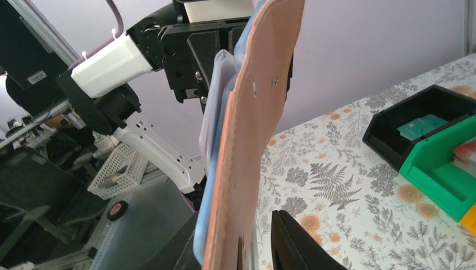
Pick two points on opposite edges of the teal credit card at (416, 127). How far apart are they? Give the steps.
True span ≈ 8.3 cm
Edges: (402, 135), (438, 117)
Apparent span = √((438 − 402)² + (135 − 117)²) = 40 px
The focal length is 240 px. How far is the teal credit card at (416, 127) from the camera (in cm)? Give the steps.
Depth = focal length × true span / apparent span = 240 × 8.3 / 40 = 49.8 cm
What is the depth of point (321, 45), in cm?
67.2
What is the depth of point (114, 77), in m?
0.355
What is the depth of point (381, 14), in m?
0.628
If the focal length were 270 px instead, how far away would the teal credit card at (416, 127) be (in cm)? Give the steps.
Depth = focal length × true span / apparent span = 270 × 8.3 / 40 = 56.0 cm
